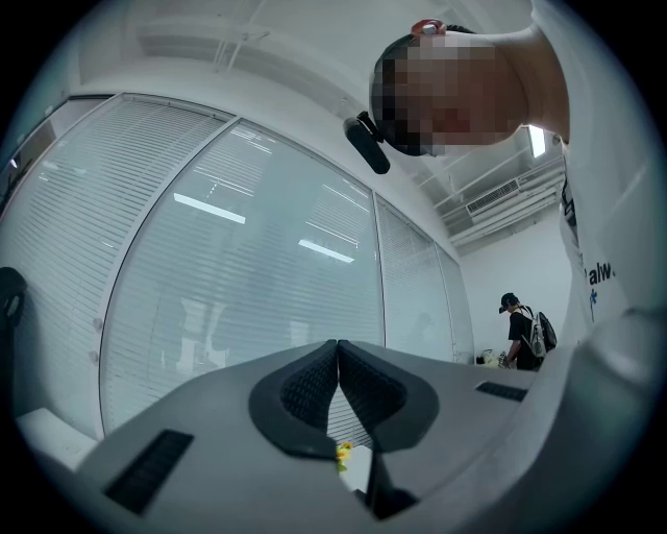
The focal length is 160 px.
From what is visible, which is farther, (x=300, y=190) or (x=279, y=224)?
(x=300, y=190)

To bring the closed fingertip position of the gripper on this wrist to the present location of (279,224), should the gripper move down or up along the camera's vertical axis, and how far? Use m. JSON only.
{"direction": "up", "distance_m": 0.215}

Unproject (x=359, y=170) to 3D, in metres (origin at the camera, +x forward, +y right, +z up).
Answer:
(1.147, 0.198, 0.760)

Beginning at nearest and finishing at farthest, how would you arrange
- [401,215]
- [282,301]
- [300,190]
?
[282,301] → [300,190] → [401,215]

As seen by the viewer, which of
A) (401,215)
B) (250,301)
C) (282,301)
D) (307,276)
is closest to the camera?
(250,301)

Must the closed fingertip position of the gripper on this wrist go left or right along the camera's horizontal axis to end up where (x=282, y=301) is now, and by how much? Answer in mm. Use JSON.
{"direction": "left", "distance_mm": 182}

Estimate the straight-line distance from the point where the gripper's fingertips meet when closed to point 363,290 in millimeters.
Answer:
646

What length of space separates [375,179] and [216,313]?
56.62 inches

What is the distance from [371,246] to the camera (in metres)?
0.891

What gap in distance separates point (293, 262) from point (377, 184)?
3.613 ft

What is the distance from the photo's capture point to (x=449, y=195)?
2.065m

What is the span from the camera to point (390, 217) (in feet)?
3.855

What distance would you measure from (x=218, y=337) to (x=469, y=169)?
3.107 meters

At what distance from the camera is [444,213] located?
234.6 cm

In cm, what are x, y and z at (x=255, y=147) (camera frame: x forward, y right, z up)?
(65.3, -40.6, 60.8)

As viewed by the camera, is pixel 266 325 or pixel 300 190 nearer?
pixel 266 325

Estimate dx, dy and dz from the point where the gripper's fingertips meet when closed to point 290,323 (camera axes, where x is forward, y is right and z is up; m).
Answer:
(0.391, -0.156, -0.145)

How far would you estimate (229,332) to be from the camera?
386mm

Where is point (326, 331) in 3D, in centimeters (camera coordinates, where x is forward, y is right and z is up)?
(56.7, -2.9, -25.1)

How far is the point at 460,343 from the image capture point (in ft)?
4.202

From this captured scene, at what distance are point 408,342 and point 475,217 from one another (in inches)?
87.89

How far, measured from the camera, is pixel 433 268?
1352 mm

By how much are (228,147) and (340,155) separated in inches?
31.34

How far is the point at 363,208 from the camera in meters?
0.987

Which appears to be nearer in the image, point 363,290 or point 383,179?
point 363,290

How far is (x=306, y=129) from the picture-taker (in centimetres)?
95.3

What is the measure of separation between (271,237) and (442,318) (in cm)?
142.8
